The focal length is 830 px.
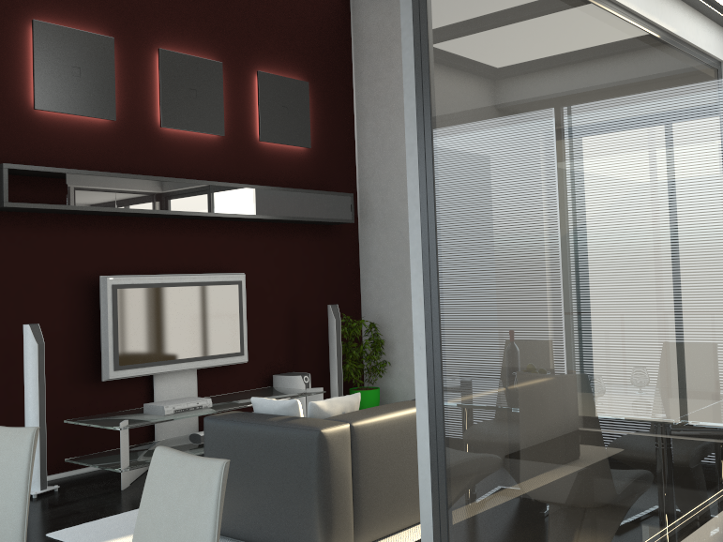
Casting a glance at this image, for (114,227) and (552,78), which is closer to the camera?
(552,78)

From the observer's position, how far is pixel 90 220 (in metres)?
6.62

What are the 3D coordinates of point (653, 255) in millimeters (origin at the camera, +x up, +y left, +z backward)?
(42, -789, -2219)

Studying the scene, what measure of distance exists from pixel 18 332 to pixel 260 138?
9.45 feet

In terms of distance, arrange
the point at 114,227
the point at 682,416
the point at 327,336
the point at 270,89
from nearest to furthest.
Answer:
the point at 682,416, the point at 114,227, the point at 270,89, the point at 327,336

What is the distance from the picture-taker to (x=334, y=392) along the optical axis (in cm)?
800

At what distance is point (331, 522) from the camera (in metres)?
4.11

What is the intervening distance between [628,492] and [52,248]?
518 centimetres

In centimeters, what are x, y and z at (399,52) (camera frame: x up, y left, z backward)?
(228, -39, -859)

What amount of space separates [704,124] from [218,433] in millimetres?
3217

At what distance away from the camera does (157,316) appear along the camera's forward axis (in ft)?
22.4

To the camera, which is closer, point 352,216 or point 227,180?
point 227,180

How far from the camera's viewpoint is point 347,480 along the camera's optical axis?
13.8 feet

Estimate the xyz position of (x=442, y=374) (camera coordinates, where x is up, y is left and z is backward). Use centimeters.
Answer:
(-33, -26, -269)

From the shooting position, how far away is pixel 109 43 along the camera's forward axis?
6.73m

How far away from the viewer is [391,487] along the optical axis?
446 centimetres

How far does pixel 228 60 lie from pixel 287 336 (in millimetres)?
2674

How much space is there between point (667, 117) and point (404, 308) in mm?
6464

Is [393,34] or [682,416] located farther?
[393,34]

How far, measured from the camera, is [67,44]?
6.46 meters

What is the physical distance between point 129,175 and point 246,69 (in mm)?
1909

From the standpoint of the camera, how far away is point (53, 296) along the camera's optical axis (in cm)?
637

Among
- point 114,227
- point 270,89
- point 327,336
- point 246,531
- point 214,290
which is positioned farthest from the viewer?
point 327,336
